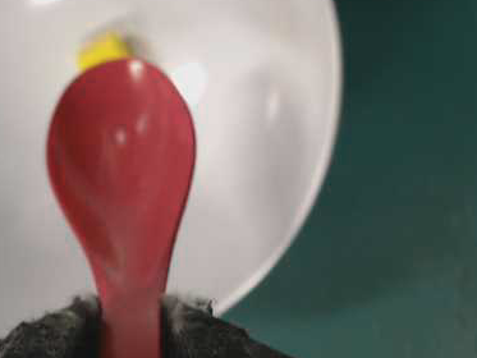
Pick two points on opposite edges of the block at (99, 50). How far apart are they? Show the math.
Physical size ≈ 1.7 cm
Edge pixels: (78, 56), (129, 42)
Size in pixels = √((129 − 78)² + (56 − 42)²) = 53 px
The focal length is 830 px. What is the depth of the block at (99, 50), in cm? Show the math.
Distance = focal length × physical size ÷ size in pixels = 830 × 1.7 ÷ 53 = 26.6 cm
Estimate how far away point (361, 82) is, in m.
0.26
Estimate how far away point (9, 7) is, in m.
0.26
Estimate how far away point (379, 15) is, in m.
0.25
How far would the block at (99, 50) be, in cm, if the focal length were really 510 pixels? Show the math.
Distance = focal length × physical size ÷ size in pixels = 510 × 1.7 ÷ 53 = 16.4 cm
